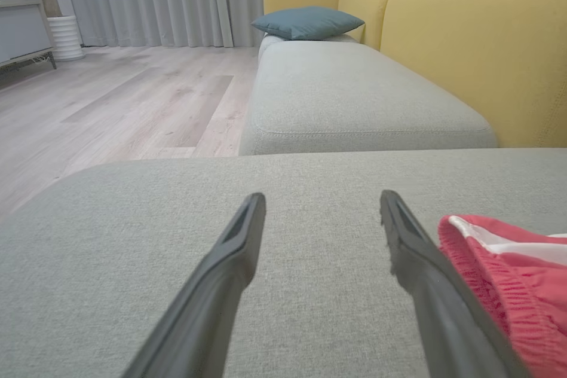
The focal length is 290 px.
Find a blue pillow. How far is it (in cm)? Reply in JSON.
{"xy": [313, 23], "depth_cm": 152.3}
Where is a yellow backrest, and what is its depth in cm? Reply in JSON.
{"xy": [555, 37], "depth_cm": 53.3}
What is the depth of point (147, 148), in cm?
119.5
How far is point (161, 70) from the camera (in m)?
2.341
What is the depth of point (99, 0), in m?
2.989
